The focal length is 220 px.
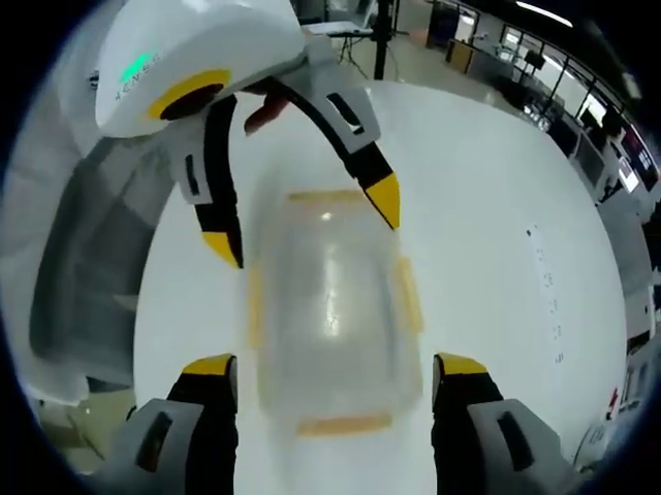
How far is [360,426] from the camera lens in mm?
159

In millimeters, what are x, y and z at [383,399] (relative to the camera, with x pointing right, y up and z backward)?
(47, -139, -170)

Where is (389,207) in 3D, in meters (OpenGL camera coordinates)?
(0.035, 0.029, -0.132)

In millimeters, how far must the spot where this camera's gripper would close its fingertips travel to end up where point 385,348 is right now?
83

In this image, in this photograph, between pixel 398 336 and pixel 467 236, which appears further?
pixel 467 236

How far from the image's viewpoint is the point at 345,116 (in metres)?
0.097

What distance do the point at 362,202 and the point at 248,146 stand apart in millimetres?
223

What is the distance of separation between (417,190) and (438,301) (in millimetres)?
152

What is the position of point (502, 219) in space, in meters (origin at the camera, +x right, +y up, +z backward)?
(0.257, 0.053, -0.258)

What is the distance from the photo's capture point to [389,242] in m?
0.240

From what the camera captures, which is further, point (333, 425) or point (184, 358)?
point (184, 358)

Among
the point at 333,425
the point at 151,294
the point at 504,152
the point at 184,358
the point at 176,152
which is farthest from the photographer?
the point at 504,152

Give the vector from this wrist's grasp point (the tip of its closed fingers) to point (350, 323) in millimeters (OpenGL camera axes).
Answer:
(5, -12, -76)

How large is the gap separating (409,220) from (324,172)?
0.130 meters

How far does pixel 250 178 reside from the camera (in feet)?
0.938

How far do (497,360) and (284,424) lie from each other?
240 millimetres

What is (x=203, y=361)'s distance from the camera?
0.084 meters

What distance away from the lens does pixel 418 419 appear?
0.158 m

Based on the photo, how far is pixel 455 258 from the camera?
231 mm

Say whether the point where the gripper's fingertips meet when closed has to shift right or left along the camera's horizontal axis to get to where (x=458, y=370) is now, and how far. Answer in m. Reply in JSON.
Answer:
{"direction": "right", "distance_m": 0.044}

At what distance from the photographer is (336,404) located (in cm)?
16.9

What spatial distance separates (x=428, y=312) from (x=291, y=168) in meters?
0.256

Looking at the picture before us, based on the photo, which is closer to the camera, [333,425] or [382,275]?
[333,425]

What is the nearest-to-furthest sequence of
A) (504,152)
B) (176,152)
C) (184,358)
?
(176,152)
(184,358)
(504,152)

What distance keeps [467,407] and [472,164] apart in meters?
0.388

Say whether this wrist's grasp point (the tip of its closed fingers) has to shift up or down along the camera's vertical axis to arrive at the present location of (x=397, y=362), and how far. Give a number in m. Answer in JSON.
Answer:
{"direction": "down", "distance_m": 0.050}

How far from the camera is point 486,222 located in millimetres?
254
